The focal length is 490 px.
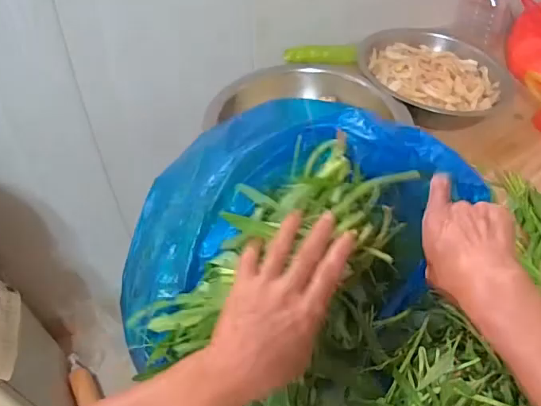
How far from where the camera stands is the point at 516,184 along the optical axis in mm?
684

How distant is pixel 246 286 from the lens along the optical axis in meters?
0.424

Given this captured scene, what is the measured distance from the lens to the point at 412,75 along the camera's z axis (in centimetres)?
81.8

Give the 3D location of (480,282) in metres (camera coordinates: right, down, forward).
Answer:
(0.162, 0.060, 0.350)

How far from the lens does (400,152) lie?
47.1 cm

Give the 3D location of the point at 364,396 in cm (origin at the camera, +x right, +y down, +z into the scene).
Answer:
(9.4, 19.3, 45.7)

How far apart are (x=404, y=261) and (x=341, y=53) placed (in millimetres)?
515

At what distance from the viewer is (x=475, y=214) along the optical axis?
400mm

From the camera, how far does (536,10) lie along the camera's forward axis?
2.949 feet

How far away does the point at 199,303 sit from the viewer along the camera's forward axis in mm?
448

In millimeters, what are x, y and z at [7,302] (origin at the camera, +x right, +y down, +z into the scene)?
(-469, 169, 765)

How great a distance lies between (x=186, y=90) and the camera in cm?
98.6

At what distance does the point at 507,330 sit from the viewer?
32.1cm
